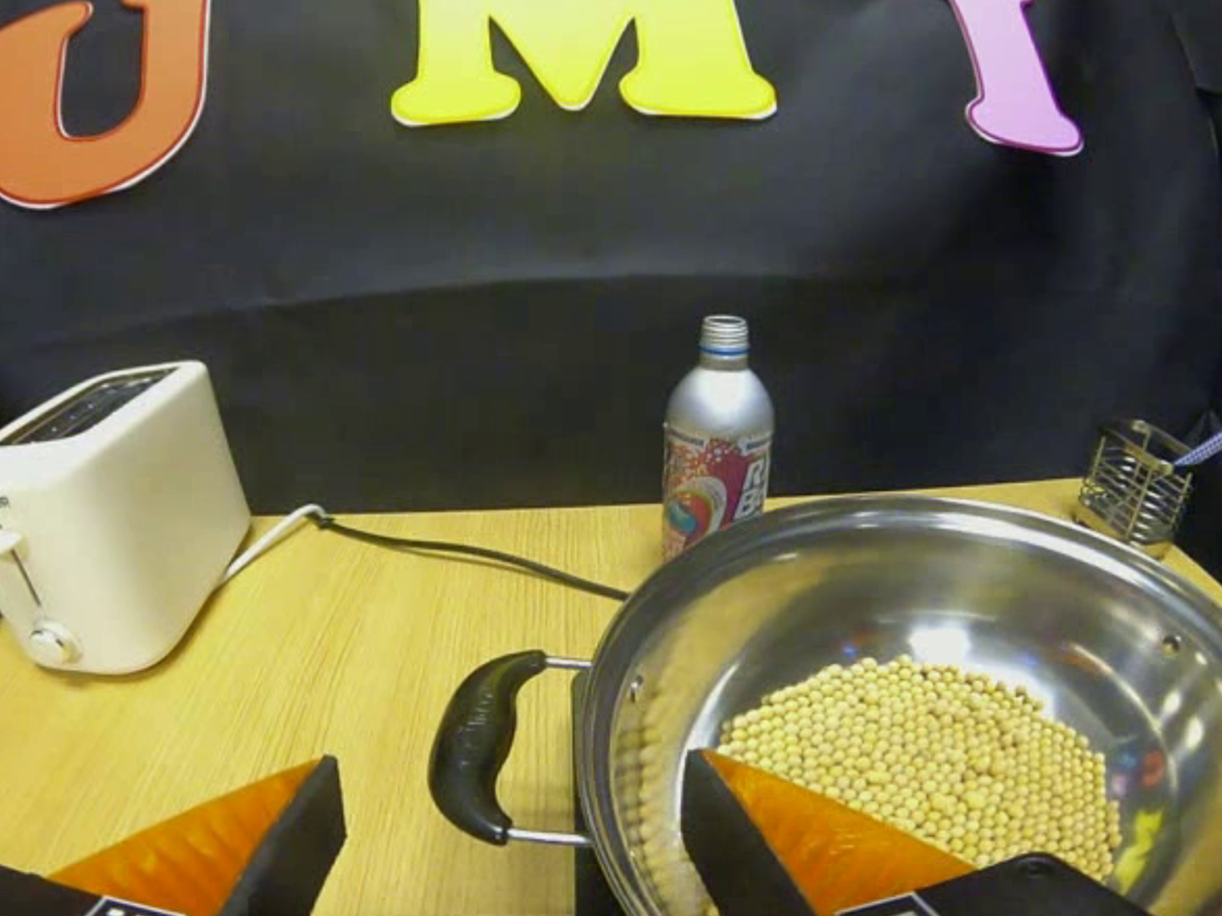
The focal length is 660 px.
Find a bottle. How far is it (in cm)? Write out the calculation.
Position in the image: (719, 404)
Opposite edges: (665, 438), (771, 438)
Apparent size = 771 − 665 = 106 px
True size ≈ 6.1 cm
Distance from the camera = focal length × true size / apparent size = 660 × 6.1 / 106 = 38.0 cm
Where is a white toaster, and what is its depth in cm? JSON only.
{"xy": [98, 509], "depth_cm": 29.5}
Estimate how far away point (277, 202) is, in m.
0.500
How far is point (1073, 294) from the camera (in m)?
0.536
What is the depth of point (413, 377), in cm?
58.4
